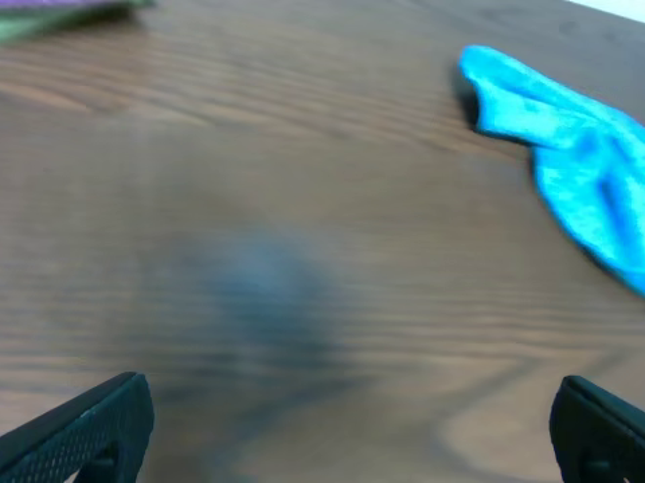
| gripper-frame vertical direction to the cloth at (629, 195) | Down |
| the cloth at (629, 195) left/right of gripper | Right |
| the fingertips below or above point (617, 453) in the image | Above |
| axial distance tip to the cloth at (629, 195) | 0.295m |
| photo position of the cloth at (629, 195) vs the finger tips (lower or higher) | Higher |
